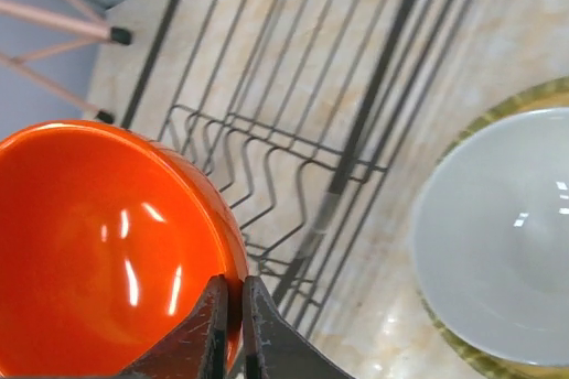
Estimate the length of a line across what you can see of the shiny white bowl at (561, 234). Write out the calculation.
Physical span: about 11.4 cm
Edge pixels: (561, 108), (561, 365)
Apparent span = 365 - 108 = 257 px
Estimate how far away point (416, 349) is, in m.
0.318
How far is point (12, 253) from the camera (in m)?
0.179
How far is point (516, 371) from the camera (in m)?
0.255
